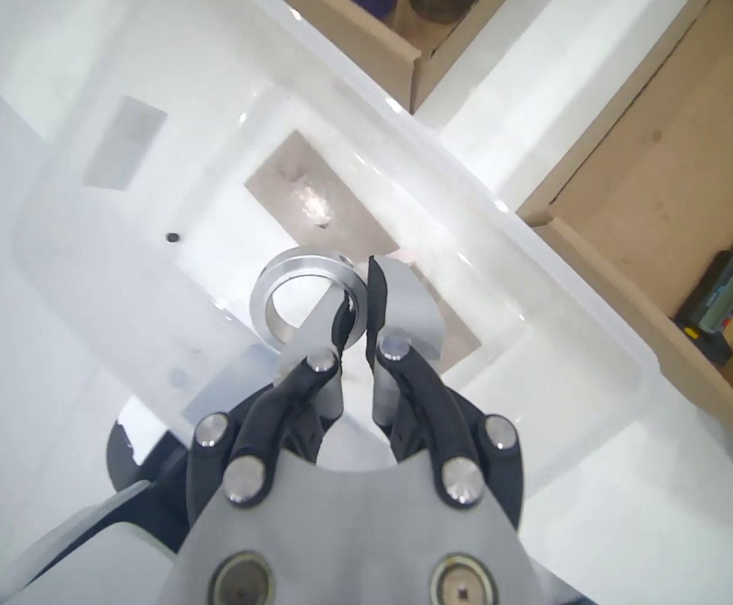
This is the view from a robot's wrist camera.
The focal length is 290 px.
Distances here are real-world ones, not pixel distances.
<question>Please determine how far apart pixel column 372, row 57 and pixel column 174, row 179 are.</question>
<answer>7.1 in</answer>
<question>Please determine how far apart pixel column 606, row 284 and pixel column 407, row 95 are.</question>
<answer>6.1 in</answer>
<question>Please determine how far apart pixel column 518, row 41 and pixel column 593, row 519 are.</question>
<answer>15.3 in</answer>
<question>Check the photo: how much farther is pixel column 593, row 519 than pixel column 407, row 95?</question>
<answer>3.4 in</answer>
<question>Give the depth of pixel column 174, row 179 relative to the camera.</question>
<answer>8.7 in</answer>
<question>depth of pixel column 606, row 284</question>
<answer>6.2 in</answer>
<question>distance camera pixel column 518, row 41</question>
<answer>7.0 in</answer>
